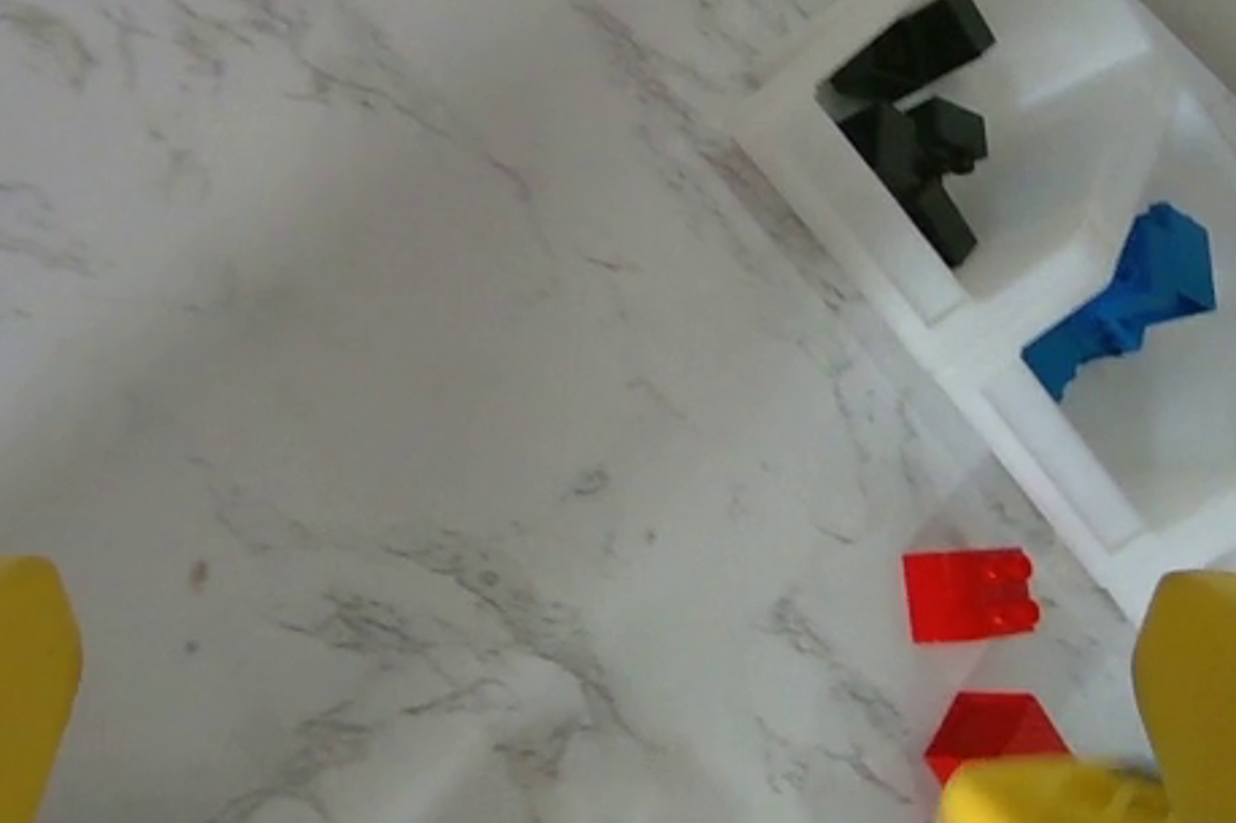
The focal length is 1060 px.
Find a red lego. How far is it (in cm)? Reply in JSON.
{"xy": [964, 592], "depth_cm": 37.6}
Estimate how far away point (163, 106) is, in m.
0.275
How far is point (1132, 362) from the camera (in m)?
0.485
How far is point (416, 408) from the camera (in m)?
0.293
